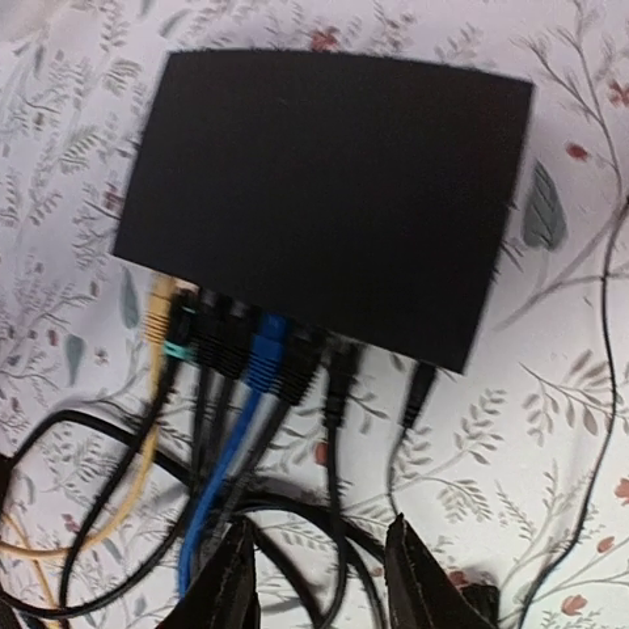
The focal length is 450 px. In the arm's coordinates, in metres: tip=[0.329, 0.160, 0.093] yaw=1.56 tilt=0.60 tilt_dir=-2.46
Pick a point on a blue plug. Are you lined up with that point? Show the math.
Blue plug: at (269, 354)
Spot straight below the gripper: (399, 446)
Error right in the image ≈ -0.046 m
Error up in the image ≈ 0.038 m
Image right, in the arm's axes = (cos(yaw), sin(yaw)) = (cos(1.56), sin(1.56)) = (0.011, 1.000)
Image up, in the arm's axes = (-sin(yaw), cos(yaw)) = (-1.000, 0.011)
Move = error right × image right + error up × image up = -0.046 × (0.011, 1.000) + 0.038 × (-1.000, 0.011) = (-0.039, -0.046) m
Goal = tip + move = (0.329, 0.160) + (-0.039, -0.046) = (0.290, 0.114) m
Distance to move = √((-0.039)² + (-0.046)²) = 0.060 m
Lined up (within 0.02 m)? 0.060 ≥ 0.02, so no
